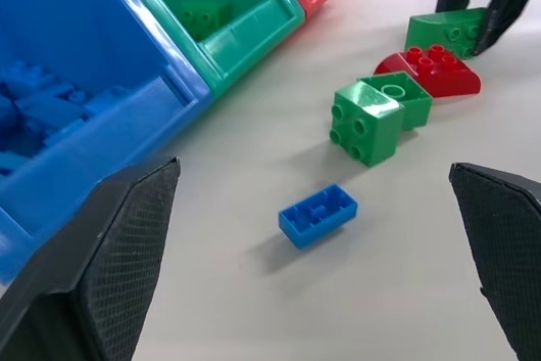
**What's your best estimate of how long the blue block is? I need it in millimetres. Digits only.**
33

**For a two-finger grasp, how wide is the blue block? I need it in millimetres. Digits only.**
18

